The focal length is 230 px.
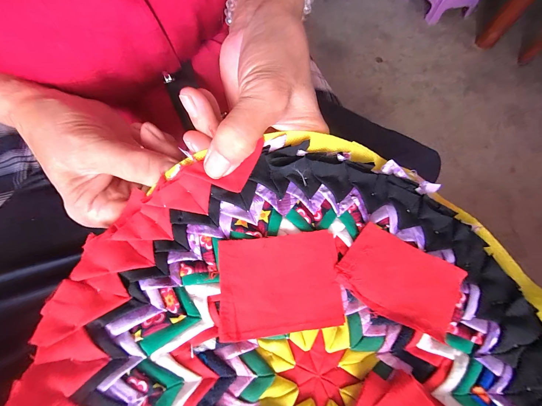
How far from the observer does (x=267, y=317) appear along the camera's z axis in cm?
13.3

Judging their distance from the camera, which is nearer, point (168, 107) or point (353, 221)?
point (353, 221)

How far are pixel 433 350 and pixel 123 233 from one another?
0.19 metres

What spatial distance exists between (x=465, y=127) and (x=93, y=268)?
178.7 cm

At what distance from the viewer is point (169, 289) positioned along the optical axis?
0.14 m

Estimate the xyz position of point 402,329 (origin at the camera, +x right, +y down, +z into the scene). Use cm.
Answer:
(7.6, 7.3, 13.6)

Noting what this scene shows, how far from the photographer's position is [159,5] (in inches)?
6.20

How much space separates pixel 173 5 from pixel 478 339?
0.28 m

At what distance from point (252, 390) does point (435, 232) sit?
0.15 metres

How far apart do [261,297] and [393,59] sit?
1.93 m

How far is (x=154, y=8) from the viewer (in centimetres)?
15.8

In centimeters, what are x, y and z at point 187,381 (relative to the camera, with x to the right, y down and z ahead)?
(-4.5, 9.5, 12.5)

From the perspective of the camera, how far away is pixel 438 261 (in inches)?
5.82

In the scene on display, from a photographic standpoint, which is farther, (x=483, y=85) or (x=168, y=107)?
(x=483, y=85)

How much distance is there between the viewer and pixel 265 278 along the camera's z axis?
0.14 meters

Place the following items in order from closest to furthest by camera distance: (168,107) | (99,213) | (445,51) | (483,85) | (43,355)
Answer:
(43,355)
(99,213)
(168,107)
(483,85)
(445,51)

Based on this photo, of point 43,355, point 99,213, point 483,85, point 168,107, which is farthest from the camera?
point 483,85

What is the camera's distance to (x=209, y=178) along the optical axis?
14.6 cm

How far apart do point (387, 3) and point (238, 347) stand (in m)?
2.41

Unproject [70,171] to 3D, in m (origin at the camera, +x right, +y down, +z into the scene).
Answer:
(-0.124, -0.019, 0.145)

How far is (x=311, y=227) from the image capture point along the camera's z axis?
153 mm

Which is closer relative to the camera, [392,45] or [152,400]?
[152,400]

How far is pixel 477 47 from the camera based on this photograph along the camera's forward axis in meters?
1.38
